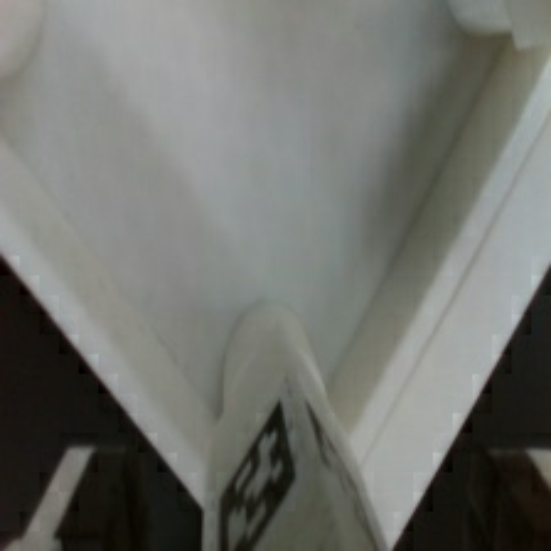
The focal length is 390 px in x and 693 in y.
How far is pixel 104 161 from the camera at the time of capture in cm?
12.8

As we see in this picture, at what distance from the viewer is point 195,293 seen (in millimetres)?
137

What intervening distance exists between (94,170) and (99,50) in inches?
0.85

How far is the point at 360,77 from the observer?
0.14m

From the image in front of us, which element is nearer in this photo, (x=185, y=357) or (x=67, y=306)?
(x=67, y=306)

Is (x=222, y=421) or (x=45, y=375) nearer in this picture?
(x=222, y=421)

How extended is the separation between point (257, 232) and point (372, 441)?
5.5cm

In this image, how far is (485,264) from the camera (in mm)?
121

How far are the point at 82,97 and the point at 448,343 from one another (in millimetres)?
124

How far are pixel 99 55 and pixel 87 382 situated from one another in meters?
0.06

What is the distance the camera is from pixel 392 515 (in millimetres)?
128

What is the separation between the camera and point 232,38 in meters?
0.13

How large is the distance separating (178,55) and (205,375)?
0.06 metres

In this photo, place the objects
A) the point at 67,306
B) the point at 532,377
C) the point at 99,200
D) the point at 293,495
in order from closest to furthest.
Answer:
the point at 293,495
the point at 67,306
the point at 99,200
the point at 532,377

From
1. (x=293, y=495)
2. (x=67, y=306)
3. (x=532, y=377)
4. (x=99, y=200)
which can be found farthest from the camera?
(x=532, y=377)

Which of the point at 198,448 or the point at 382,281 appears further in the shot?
the point at 382,281

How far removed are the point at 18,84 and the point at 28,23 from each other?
0.048 feet

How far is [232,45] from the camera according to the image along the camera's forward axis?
12.8cm

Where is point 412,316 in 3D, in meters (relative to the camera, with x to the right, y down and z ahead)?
(0.041, 0.008, 0.121)

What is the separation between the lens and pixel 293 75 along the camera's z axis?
0.13 m

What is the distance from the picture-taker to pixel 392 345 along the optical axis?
123mm

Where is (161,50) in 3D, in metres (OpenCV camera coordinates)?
(-0.038, -0.040, 0.126)

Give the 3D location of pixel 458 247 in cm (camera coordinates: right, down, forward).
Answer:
(5.5, -0.4, 11.9)
